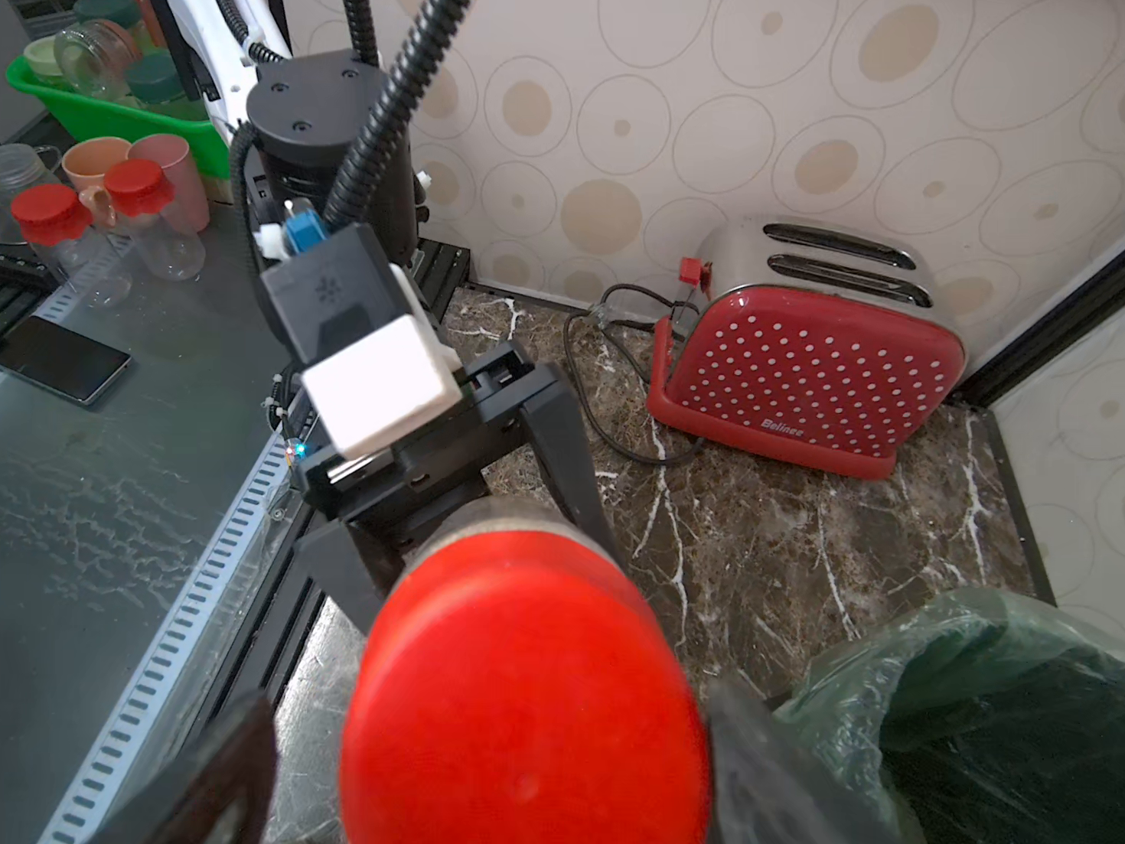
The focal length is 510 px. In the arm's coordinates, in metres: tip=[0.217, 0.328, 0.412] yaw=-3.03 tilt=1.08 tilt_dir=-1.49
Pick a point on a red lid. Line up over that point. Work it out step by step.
Red lid: at (524, 727)
Going straight down, the gripper lands at: (491, 713)
Offset right in the picture ≈ 0.004 m
Offset up in the picture ≈ -0.003 m
Picture right, in the arm's axes = (cos(yaw), sin(yaw)) = (cos(-3.03), sin(-3.03)) = (-0.994, -0.111)
Picture up, in the arm's axes = (-sin(yaw), cos(yaw)) = (0.111, -0.994)
Move = offset right * picture right + offset up * picture up = 0.004 * (-0.994, -0.111) + (-0.003) * (0.111, -0.994) = (-0.004, 0.003) m
New position = tip + move = (0.217, 0.328) + (-0.004, 0.003) = (0.213, 0.331) m
Length of the move = sqrt((-0.004)^2 + 0.003^2) = 0.005 m
Already lined up (within 0.02 m)? 0.005 < 0.02, so yes
